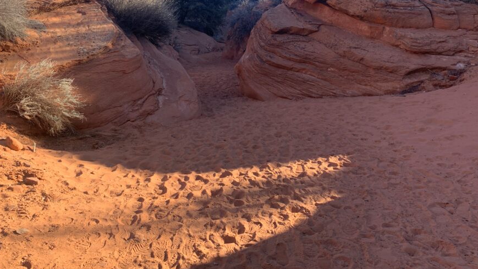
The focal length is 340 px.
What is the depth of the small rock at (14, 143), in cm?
386.1
